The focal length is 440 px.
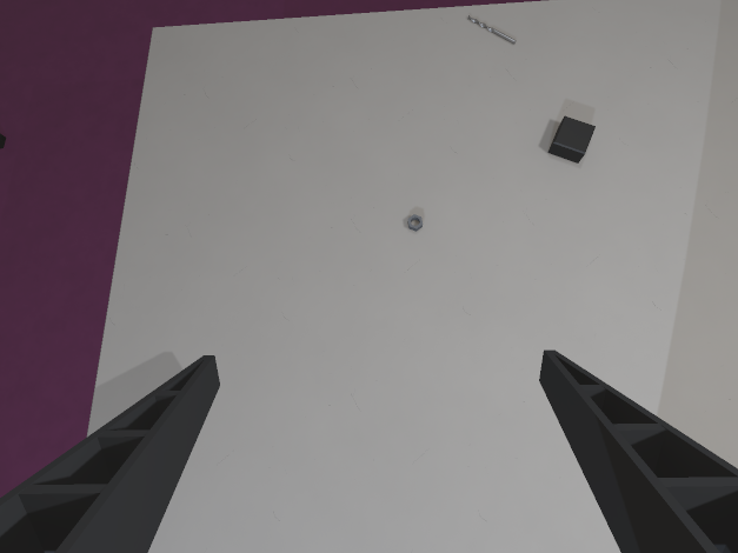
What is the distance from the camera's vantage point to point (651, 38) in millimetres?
452

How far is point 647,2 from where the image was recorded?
1.523ft

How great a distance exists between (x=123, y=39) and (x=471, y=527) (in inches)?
75.28

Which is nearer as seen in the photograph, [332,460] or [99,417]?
[332,460]

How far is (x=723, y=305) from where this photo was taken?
37.1 centimetres

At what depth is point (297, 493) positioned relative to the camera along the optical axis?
1.162ft

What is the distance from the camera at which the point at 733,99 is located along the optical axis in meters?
0.425

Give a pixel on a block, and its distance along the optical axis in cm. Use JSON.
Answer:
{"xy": [571, 139], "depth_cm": 40.5}

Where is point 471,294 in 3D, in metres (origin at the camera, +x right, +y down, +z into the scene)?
(0.091, 0.016, 0.389)

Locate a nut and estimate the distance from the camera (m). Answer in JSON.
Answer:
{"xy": [414, 218], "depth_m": 0.409}

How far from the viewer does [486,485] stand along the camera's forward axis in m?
0.346

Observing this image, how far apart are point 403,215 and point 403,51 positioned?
191mm

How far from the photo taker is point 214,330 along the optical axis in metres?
0.398

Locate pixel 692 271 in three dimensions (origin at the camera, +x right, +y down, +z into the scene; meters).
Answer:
(0.281, -0.005, 0.381)

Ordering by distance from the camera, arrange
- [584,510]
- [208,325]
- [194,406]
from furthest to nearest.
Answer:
[208,325], [584,510], [194,406]

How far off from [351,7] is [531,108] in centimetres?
139.9

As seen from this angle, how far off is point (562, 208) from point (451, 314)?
0.474ft

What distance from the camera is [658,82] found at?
0.436 m

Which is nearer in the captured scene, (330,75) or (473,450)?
(473,450)
